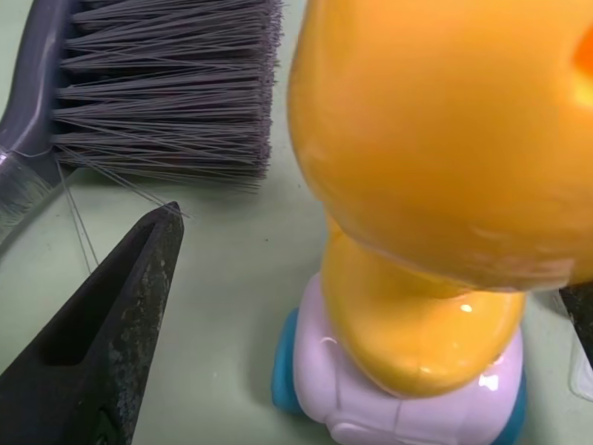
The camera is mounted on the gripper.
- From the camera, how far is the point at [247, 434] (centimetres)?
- 12.1 cm.
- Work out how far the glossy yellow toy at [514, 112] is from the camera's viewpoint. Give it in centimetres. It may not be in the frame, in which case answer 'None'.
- 3.9 cm.
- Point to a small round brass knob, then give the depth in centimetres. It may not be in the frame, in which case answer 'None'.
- None
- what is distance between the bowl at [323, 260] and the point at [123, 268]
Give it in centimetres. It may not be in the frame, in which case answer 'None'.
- None
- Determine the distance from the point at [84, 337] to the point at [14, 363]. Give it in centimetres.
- 1.1 cm.
